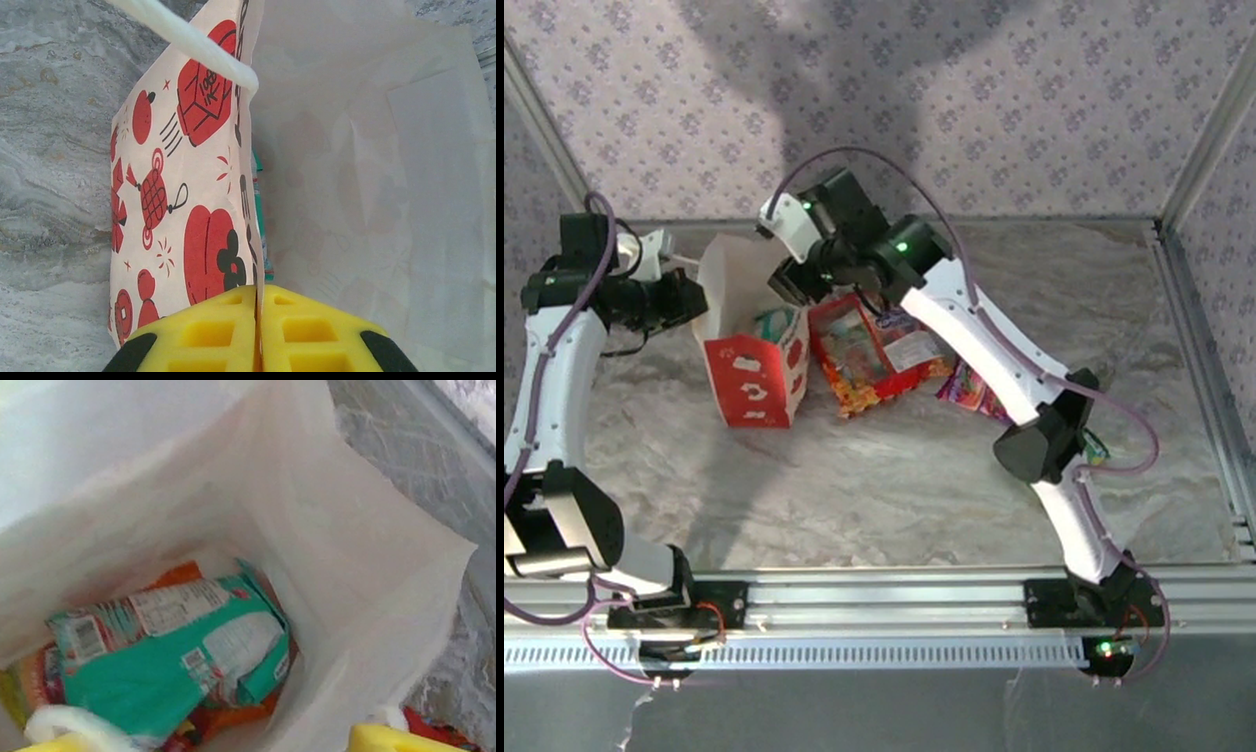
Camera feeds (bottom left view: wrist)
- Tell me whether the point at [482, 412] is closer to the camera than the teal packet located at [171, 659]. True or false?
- False.
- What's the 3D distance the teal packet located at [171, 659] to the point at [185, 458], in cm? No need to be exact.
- Approx. 14 centimeters.
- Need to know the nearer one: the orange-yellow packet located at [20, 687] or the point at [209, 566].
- The orange-yellow packet located at [20, 687].
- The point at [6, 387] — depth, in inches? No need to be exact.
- Approx. 7 inches.
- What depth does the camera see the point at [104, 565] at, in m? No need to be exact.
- Approx. 0.33 meters.
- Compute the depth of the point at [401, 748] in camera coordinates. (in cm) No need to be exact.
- Approx. 8 centimeters.
